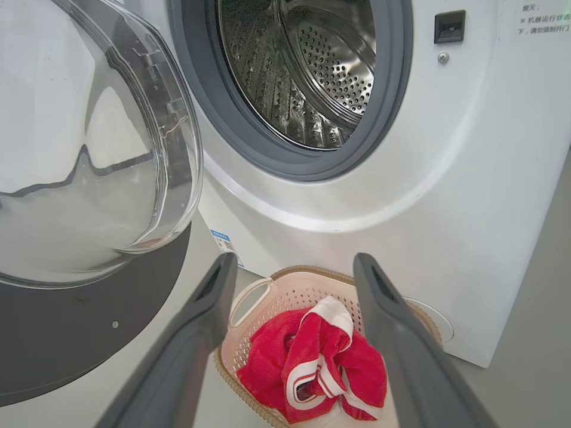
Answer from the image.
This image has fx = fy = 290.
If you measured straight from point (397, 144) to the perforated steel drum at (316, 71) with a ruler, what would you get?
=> around 476mm
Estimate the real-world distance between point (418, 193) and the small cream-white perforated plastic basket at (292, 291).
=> around 313mm
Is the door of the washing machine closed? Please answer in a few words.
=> No, it is open.
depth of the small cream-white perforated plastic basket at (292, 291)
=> around 555mm
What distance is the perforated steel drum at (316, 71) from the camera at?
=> around 728mm
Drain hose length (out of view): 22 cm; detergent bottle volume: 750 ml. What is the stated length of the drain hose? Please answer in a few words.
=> 22 cm
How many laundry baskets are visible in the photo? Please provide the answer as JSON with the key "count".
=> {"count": 1}
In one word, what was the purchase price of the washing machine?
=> Unknown
